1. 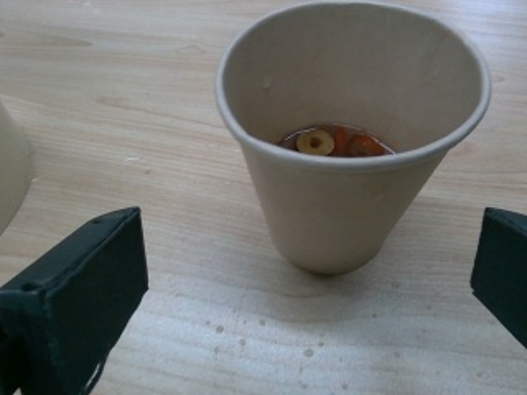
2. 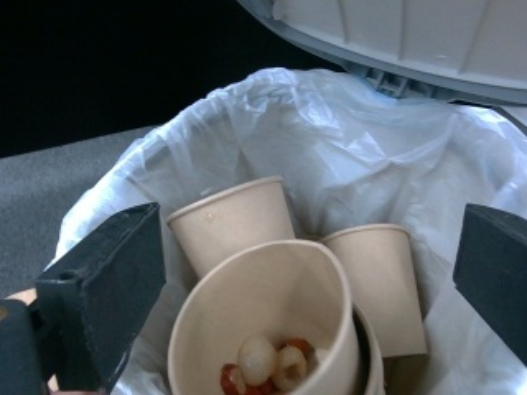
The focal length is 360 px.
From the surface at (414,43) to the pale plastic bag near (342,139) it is 2.7 inches.
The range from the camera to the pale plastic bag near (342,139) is 9.0 inches.
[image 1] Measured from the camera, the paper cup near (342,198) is 3.6 inches away.
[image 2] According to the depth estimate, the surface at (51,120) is 45.3 inches from the camera.
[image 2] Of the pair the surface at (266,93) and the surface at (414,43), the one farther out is the surface at (266,93).
